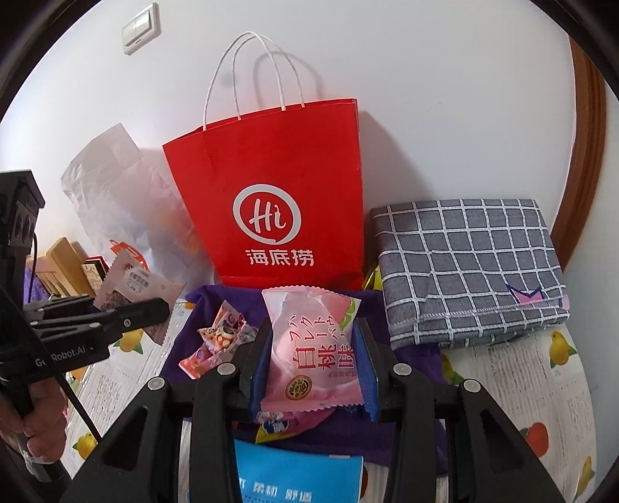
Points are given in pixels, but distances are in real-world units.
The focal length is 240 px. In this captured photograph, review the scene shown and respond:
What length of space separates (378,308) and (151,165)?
40.1cm

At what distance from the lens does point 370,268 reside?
350mm

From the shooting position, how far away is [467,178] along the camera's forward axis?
1.044 feet

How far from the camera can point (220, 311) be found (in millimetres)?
321

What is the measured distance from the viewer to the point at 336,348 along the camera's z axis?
0.103m

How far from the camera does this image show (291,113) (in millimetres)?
193

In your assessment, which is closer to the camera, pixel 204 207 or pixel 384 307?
pixel 204 207

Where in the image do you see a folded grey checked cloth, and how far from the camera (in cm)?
(468,267), 29.2 cm

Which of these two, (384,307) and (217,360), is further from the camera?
(384,307)

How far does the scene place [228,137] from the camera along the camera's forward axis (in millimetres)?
211

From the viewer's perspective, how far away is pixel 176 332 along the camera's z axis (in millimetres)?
342

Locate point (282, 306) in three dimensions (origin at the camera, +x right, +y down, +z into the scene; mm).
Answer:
(-15, 20, 111)

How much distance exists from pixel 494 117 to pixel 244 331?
0.478 meters

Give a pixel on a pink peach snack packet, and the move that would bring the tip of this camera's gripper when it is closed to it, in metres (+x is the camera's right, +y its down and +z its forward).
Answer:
[312,348], offset (-0.002, 0.001, -0.030)

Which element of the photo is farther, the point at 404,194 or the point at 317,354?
the point at 404,194

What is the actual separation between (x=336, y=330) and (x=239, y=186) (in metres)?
0.208

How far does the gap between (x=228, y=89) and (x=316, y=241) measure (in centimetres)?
26.7

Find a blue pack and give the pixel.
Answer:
[298,480]

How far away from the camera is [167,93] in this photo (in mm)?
262

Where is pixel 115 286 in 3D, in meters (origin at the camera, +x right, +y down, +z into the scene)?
(-0.154, 0.018, 0.135)
